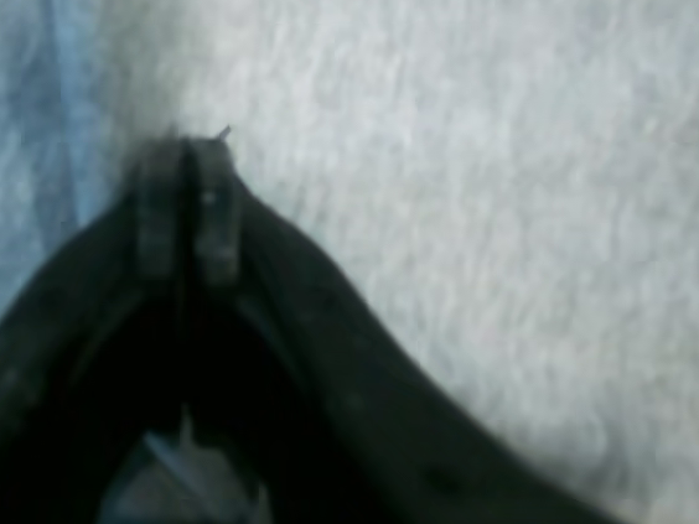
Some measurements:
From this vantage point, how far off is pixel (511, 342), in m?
Its depth is about 0.133 meters.
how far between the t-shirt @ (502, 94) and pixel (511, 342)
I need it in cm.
~4.5 centimeters
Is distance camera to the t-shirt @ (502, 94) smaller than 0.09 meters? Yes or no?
No.
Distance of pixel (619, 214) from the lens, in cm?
That's 13.6 centimeters.
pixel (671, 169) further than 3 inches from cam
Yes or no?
Yes.
